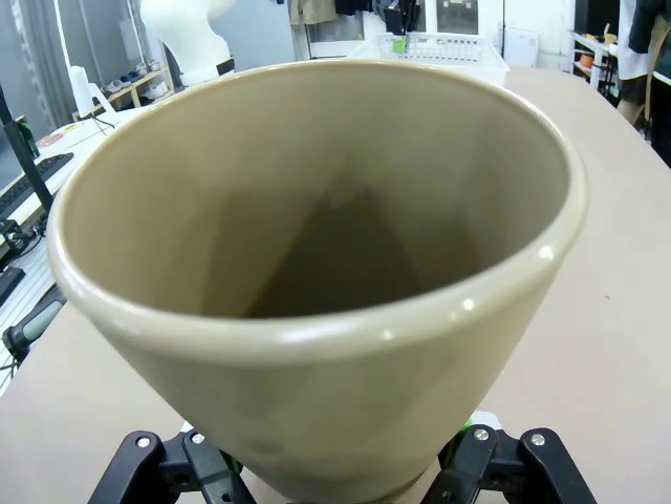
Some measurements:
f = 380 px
From the viewpoint, pixel x=601, y=254 is farther than pixel x=645, y=312 by approximately 1.8 inches.
In camera coordinates, pixel x=91, y=439 has a depth of 7.0 inches.
Pixel x=509, y=486 is at a depth of 3.4 inches.
Pixel x=154, y=443 is at a depth of 3.4 inches.
Depth comparison of pixel x=192, y=93 and pixel x=245, y=39: the farther is pixel x=245, y=39.
